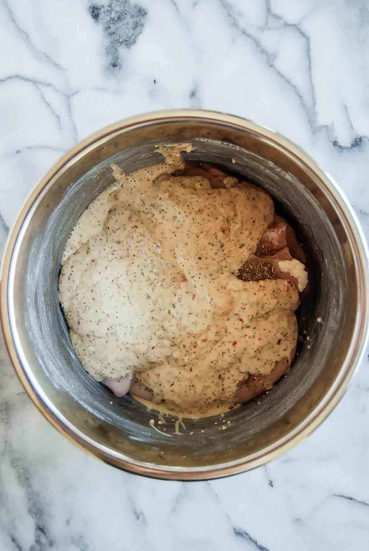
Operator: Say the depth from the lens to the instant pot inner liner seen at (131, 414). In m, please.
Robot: 0.538 metres
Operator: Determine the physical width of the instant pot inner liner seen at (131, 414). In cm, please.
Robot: 22.2 centimetres
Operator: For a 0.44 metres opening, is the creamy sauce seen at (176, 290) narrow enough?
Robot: yes
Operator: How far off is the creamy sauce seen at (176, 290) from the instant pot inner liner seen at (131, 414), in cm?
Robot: 9.2 centimetres
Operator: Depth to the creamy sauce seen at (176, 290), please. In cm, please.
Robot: 54.1 centimetres
